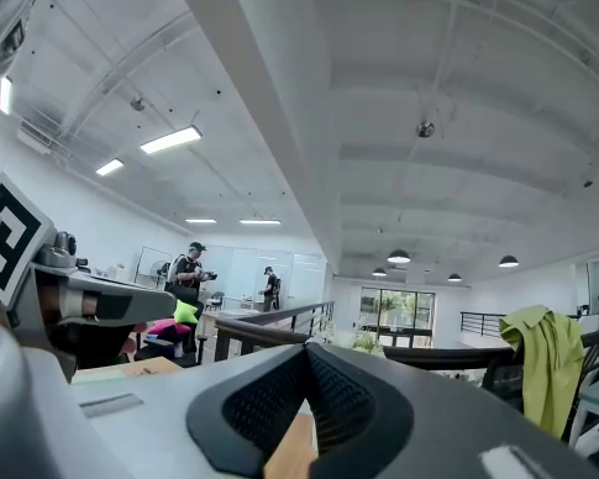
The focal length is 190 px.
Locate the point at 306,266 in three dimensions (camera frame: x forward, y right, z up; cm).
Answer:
(551.9, 21.9, -79.5)

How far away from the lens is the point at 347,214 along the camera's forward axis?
5.103 m

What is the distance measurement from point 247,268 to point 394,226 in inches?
180.61

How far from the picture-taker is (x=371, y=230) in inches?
218.38

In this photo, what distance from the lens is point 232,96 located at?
2289 millimetres

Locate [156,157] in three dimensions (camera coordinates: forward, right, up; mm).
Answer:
(3720, -3437, 1997)

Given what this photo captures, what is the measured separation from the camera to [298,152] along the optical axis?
1302 millimetres

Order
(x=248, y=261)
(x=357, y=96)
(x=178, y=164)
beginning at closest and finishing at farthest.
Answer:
(x=357, y=96), (x=178, y=164), (x=248, y=261)

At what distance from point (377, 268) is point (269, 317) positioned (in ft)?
21.795

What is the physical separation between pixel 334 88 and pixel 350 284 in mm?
6663

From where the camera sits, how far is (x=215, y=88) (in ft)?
6.982

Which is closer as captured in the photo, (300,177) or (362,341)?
(362,341)

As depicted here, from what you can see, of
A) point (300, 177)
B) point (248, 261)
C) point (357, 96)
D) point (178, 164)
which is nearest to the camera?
point (300, 177)

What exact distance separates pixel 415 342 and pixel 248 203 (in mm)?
7962

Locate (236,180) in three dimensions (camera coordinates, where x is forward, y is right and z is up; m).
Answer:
(4.582, -1.610, 1.503)

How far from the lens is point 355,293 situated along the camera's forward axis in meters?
7.071

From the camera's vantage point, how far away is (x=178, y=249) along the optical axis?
604.5 centimetres

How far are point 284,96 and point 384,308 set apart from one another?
7519 millimetres

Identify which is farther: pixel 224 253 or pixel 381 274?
pixel 381 274

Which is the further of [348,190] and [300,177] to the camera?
[348,190]

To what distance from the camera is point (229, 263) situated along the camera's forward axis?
5670 millimetres

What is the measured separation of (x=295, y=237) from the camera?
5890 millimetres

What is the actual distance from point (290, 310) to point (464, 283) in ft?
26.795
